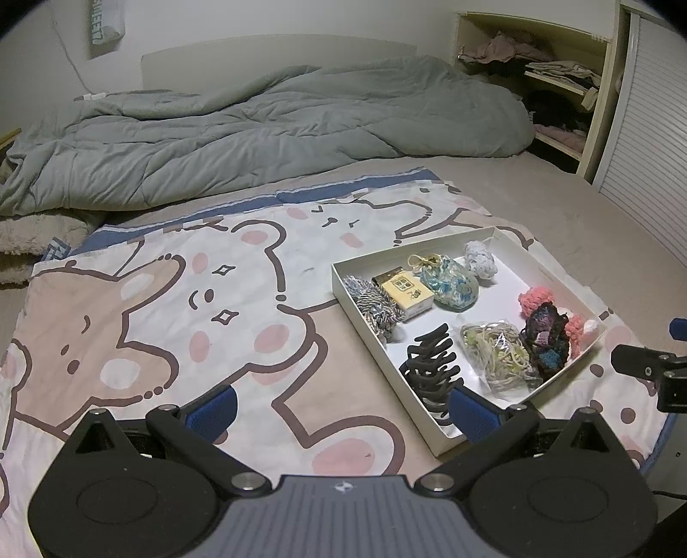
1. Now determine: the bear blanket at (150,326) or the spot at (251,233), which is farther from the camera?
the spot at (251,233)
2. If I'm looking through this camera, how far away is the spot at (369,74)? A rough figure will do.
~926 mm
3. Which is the closer of the two, the spot at (429,50) or the spot at (597,235)?
the spot at (597,235)
4. What depth would a depth sensor at the camera report for the spot at (84,214)? A rough figure will do.
~553 mm
5. Depth reading at the spot at (506,128)? A rough figure will do.
~939 mm
6. Find the distance between the spot at (187,207) and the camera. A rough figure will do.
~645 mm
